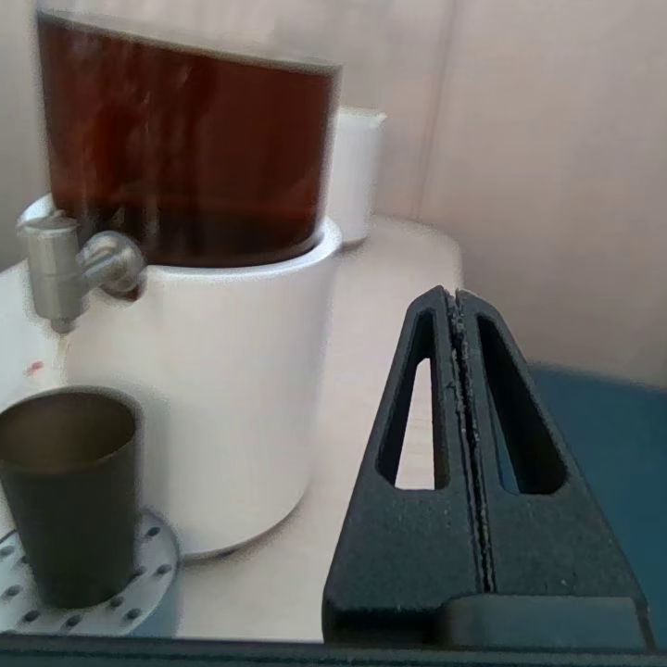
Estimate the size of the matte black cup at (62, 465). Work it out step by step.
Physical size ≈ 12.7 cm
Edge pixels: (62, 389), (62, 608)
Apparent size = 608 − 389 = 219 px
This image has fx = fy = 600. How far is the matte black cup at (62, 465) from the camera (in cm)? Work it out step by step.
Depth = focal length × physical size ÷ apparent size = 600 × 12.7 ÷ 219 = 34.8 cm
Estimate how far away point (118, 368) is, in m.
0.363
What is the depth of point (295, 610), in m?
0.419
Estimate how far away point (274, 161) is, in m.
0.361
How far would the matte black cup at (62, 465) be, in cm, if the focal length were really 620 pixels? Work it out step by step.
Depth = focal length × physical size ÷ apparent size = 620 × 12.7 ÷ 219 = 36.0 cm
